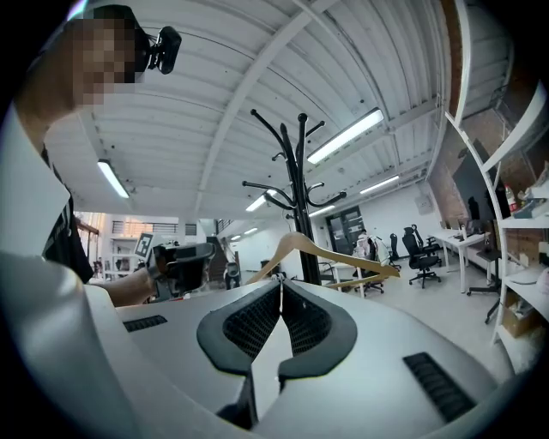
Q1. For the log: distance between the spot at (250, 123) and the spot at (269, 237) in meters? Number only.
A1. 3.99

Q2. Camera distance of the spot at (250, 123) in meters? Number only.
A2. 1.47

Q3. Depth to the rack at (299, 197), please. (in meters) Number only.
A3. 0.37

Q4. Which is closer: the spot at (269, 105), the spot at (168, 178)?
A4. spot at (269, 105)

Q5. The spot at (269, 237) — depth in meters? Number only.
A5. 4.93

Q6. Depth difference? the spot at (206, 196) vs. the spot at (256, 163). (in meters) Number only.
A6. 0.76

Q7. Distance of the spot at (249, 170) from the lens in meters? Number only.
A7. 2.43

Q8. What distance separates the rack at (299, 197) from the spot at (168, 178) in meters? Number only.
A8. 2.99

